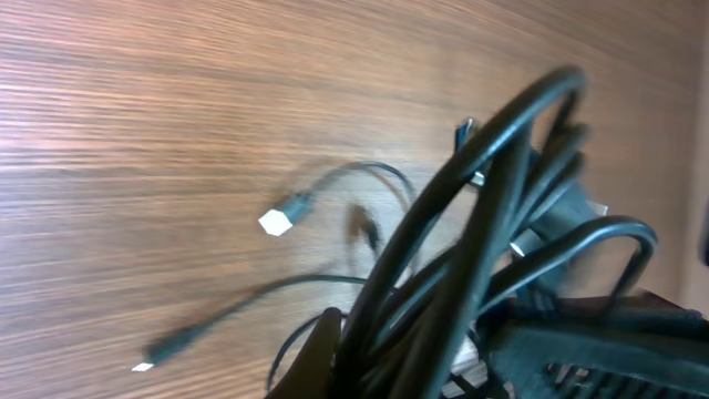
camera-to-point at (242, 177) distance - 223 mm
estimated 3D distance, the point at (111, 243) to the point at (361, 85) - 185 mm
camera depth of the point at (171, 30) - 197 mm
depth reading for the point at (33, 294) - 176 mm
